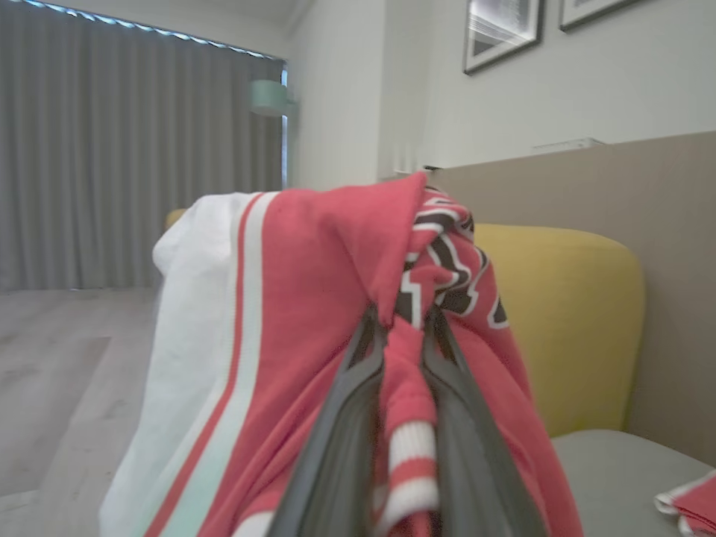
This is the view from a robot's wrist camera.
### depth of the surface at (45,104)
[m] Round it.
Depth: 2.8 m.

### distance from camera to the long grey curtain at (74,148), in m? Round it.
Depth: 2.9 m.

